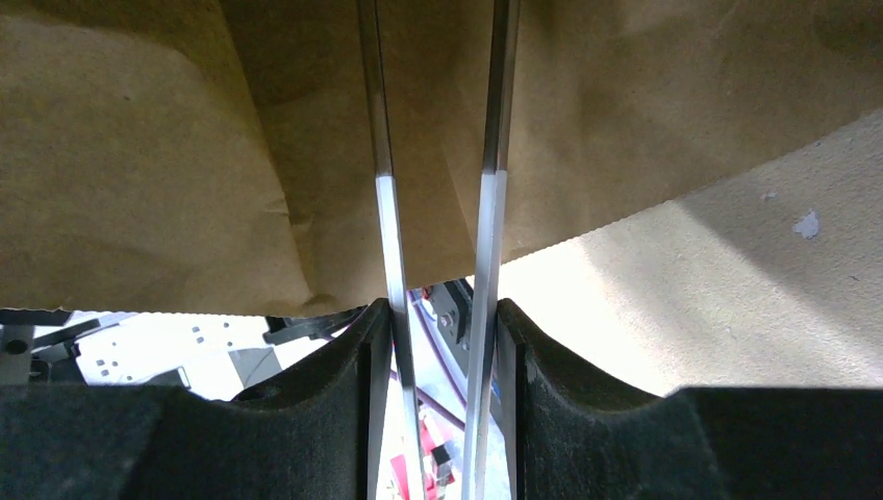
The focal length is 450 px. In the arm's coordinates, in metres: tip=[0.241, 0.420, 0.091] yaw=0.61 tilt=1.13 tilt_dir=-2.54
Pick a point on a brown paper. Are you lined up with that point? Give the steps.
Brown paper: at (673, 91)
Going straight down, the gripper lands at: (625, 230)
Gap right in the image ≈ -0.003 m
Gap up in the image ≈ 0.056 m
Image right, in the arm's axes = (cos(yaw), sin(yaw)) = (cos(0.61), sin(0.61)) = (0.820, 0.573)
Image up, in the arm's axes = (-sin(yaw), cos(yaw)) = (-0.573, 0.820)
Move = gap right × image right + gap up × image up = -0.003 × (0.820, 0.573) + 0.056 × (-0.573, 0.820) = (-0.035, 0.044) m
Target = tip + move = (0.241, 0.420) + (-0.035, 0.044) = (0.206, 0.464) m
Distance to move = √((-0.035)² + 0.044²) = 0.056 m
Lined up (within 0.02 m)? 0.056 ≥ 0.02, so no
